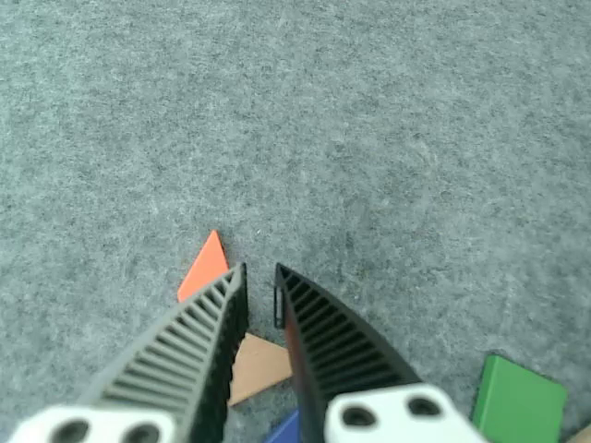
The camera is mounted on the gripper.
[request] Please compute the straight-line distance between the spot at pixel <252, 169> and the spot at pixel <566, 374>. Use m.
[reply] The spot at pixel <566, 374> lies at a distance from the spot at pixel <252, 169> of about 0.185 meters.
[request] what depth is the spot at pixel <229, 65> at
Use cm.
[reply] The spot at pixel <229, 65> appears at a camera distance of 24.7 centimeters.
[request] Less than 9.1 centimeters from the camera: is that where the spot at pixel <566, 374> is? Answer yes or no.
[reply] No
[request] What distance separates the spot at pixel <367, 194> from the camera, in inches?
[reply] The depth of the spot at pixel <367, 194> is 8.9 inches.
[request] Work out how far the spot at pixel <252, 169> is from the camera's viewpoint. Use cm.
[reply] In this image, the depth of the spot at pixel <252, 169> is roughly 22.2 centimeters.
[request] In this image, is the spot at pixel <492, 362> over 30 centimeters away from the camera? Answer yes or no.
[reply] No
